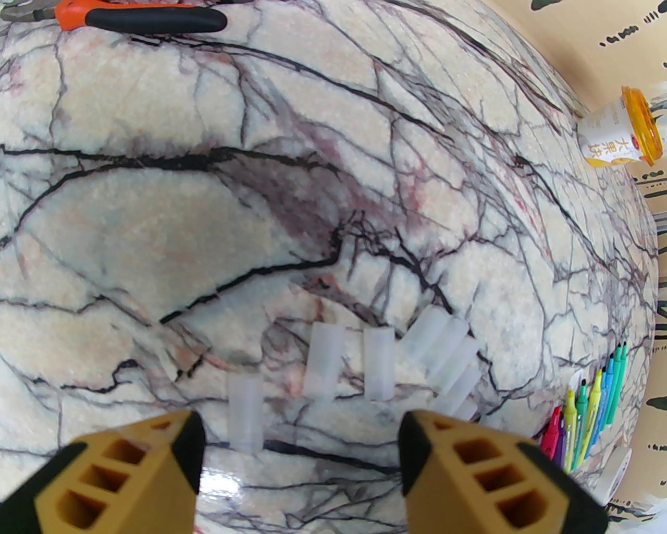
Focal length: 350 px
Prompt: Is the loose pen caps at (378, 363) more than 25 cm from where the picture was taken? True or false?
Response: false

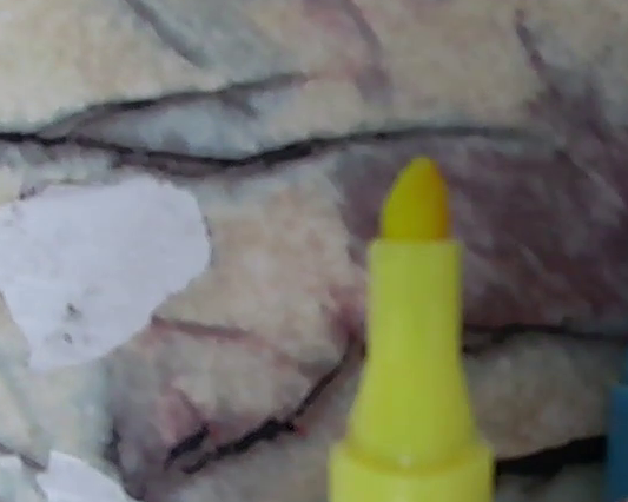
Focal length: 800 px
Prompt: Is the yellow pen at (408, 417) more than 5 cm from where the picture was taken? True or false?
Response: true

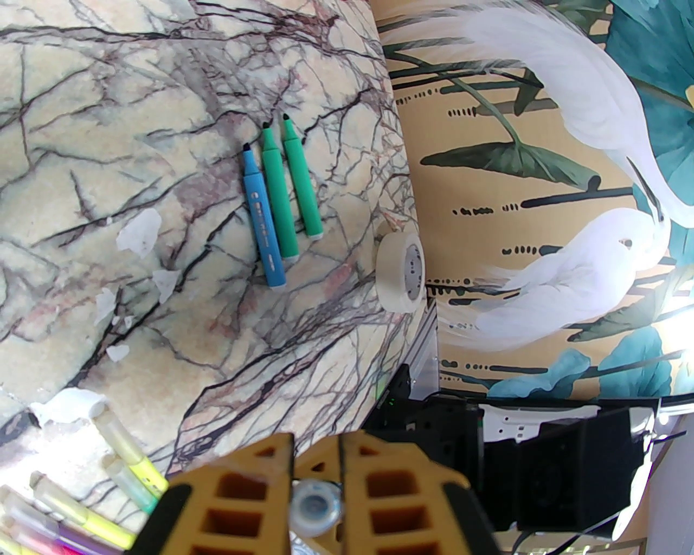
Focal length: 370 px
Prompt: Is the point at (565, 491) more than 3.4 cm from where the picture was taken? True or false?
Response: true

